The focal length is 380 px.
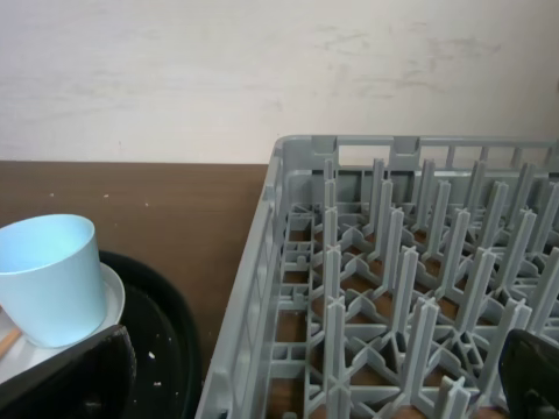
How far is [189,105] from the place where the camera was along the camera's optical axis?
605mm

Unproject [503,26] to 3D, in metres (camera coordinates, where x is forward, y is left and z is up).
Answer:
(0.493, -0.310, 0.254)

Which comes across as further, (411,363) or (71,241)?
(71,241)

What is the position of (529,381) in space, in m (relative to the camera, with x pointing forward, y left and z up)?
(0.078, -0.055, -0.038)

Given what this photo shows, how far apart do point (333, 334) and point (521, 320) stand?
109mm

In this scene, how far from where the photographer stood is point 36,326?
29.1 centimetres

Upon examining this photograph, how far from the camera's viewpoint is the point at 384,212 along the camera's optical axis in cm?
37.4

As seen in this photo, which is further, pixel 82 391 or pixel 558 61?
pixel 558 61

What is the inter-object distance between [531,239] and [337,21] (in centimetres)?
37.6

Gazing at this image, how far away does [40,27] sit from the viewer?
574 millimetres

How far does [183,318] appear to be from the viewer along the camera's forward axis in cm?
31.3

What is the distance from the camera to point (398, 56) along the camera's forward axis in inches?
20.88

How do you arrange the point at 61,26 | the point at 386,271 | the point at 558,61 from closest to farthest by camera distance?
the point at 386,271, the point at 558,61, the point at 61,26

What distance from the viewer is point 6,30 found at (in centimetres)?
58.3

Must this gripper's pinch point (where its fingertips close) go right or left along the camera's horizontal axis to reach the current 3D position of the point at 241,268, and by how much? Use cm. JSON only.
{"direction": "left", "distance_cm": 3.1}

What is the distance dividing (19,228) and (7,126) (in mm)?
459

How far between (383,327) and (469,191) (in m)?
0.220

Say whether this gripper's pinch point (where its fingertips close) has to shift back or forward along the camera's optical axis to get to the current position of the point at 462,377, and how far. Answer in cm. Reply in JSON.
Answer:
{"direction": "forward", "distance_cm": 14.5}

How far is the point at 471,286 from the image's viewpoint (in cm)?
26.8

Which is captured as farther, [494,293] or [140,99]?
[140,99]

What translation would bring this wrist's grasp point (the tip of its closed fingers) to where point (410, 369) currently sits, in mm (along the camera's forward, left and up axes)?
(143, -77, -69)

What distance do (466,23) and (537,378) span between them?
1.817 ft

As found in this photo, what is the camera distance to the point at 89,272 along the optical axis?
0.953ft

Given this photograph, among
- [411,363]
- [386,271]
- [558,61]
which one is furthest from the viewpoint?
[558,61]

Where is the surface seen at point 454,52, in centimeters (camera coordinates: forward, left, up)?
(51.8, -25.1, 22.4)

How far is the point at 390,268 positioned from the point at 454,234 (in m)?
0.063

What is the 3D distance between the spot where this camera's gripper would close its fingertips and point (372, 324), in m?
0.231
